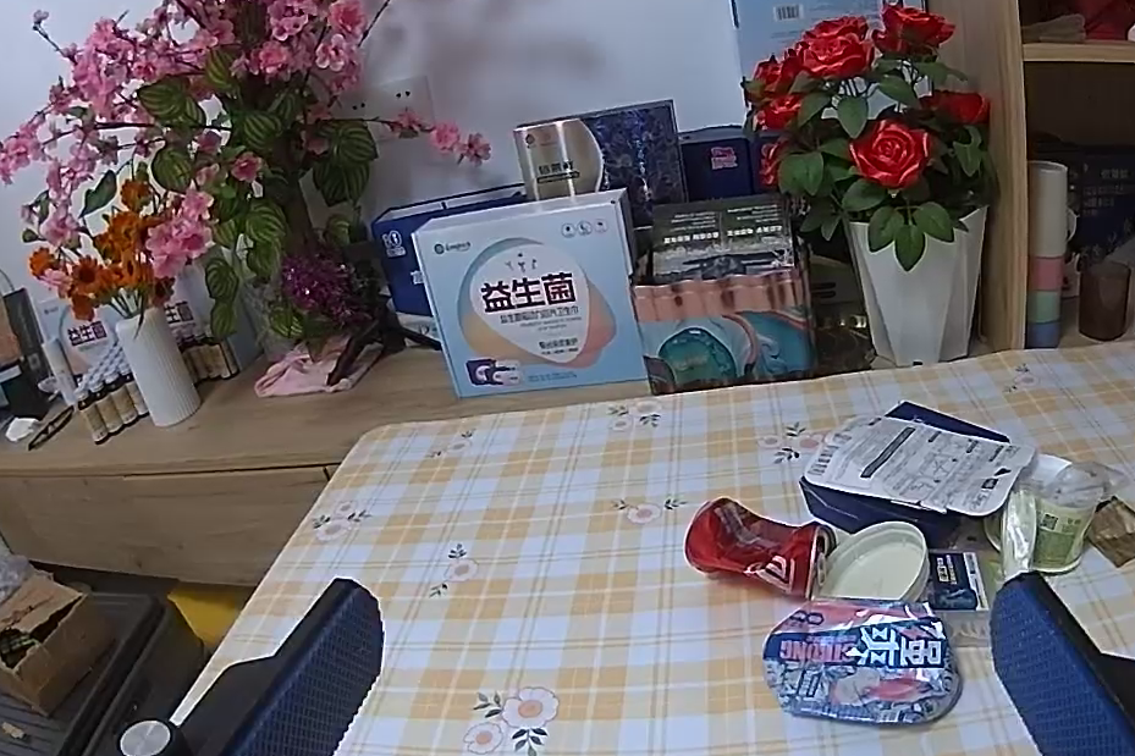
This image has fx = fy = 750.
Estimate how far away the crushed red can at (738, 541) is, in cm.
55.0
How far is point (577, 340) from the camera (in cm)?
95.2
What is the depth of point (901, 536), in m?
0.52
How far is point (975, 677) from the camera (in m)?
0.43
